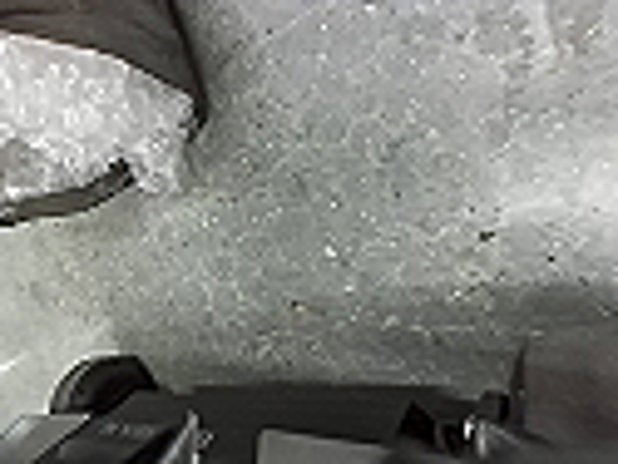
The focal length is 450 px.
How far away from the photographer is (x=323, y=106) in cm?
36.8

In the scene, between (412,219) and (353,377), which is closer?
(412,219)

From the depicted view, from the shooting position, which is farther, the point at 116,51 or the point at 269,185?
the point at 269,185

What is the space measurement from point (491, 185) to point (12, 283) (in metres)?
0.822

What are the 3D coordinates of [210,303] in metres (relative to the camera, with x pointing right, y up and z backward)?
(-0.117, -0.085, -0.520)

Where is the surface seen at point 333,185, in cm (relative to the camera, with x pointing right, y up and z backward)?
(2.1, 4.1, -38.8)

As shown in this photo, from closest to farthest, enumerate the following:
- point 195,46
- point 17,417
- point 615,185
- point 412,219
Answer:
point 615,185 → point 412,219 → point 195,46 → point 17,417

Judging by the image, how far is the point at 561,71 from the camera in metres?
0.287

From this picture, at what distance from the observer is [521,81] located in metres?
0.298

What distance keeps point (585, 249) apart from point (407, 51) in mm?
182

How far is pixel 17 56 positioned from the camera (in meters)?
0.311

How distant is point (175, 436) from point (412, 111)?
28.3 cm

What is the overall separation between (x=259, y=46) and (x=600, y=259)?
30.2 cm

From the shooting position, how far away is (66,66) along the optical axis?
0.321 metres

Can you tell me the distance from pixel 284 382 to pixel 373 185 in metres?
0.259

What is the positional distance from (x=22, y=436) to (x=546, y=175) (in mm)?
549

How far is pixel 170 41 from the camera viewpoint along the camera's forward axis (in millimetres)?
374

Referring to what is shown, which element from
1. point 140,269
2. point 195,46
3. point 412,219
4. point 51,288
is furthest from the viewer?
point 51,288

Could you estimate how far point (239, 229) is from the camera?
459mm

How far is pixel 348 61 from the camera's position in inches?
13.65

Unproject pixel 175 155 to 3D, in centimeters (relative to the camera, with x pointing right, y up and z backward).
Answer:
(-12.3, 7.1, -40.3)

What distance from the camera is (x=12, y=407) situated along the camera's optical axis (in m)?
0.998

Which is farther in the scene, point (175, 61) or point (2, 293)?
point (2, 293)
